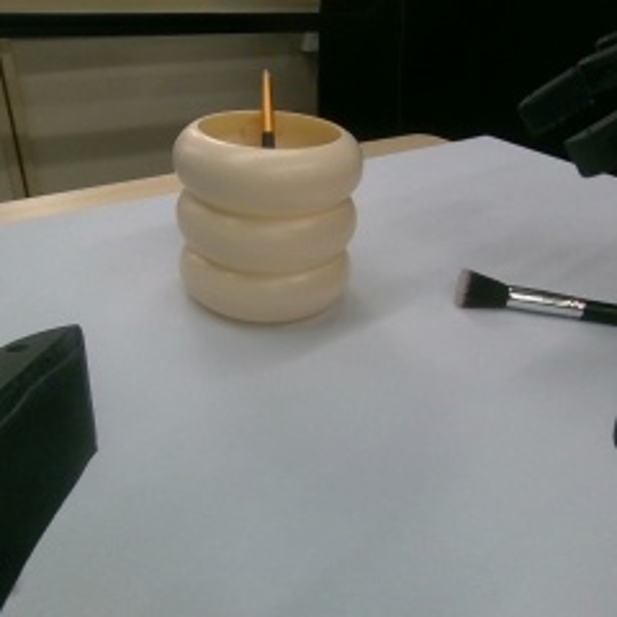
Input: I'm about to grab the cream ribbed holder. How wide is it? [millimetres]
Output: 95 mm
Input: Distance between the cream ribbed holder @ [266, 206] and the brush @ [482, 291] please
[millimetres]
Output: 150 mm
Input: Report the depth value at the brush @ [482, 291]. [millimetres]
Output: 340 mm
